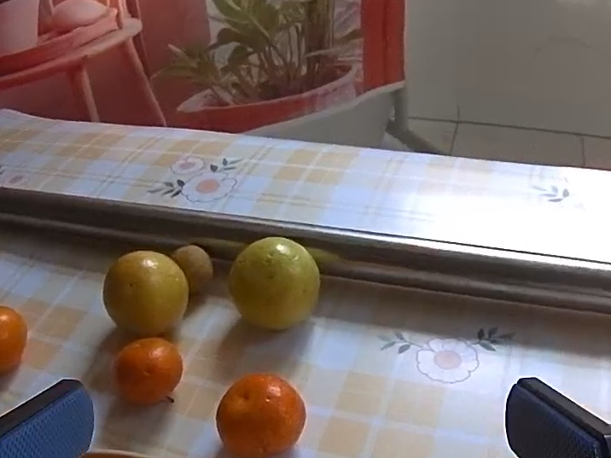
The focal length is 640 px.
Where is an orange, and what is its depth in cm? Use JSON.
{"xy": [260, 414], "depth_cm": 26.0}
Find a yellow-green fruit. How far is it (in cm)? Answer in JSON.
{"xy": [275, 275], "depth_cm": 31.8}
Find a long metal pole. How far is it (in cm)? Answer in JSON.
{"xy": [360, 256], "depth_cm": 34.8}
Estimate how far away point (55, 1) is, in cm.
85.4
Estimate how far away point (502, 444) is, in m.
0.265
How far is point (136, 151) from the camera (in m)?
0.520
